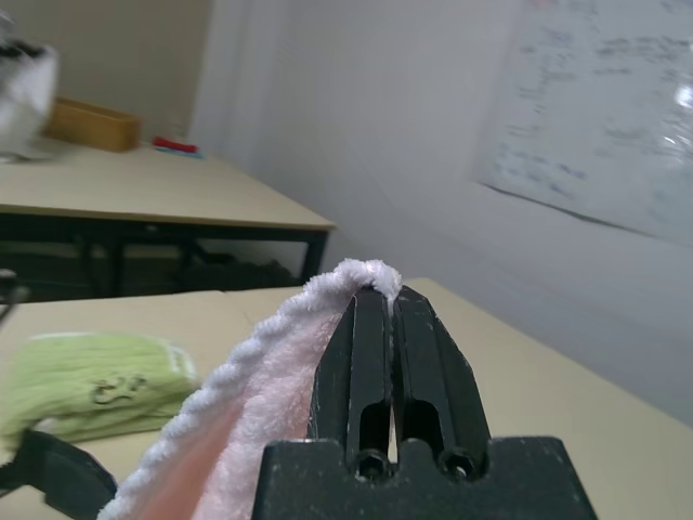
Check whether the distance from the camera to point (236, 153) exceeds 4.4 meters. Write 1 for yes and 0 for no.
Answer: 0
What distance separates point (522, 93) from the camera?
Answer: approx. 1.20 meters
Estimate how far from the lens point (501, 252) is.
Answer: approx. 1.27 meters
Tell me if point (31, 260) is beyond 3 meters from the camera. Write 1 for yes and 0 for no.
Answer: 0
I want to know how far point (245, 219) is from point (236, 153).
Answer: approx. 1.19 meters
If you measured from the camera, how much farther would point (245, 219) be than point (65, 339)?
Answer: approx. 0.73 meters
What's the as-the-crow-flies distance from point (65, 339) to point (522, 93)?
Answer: approx. 1.24 meters
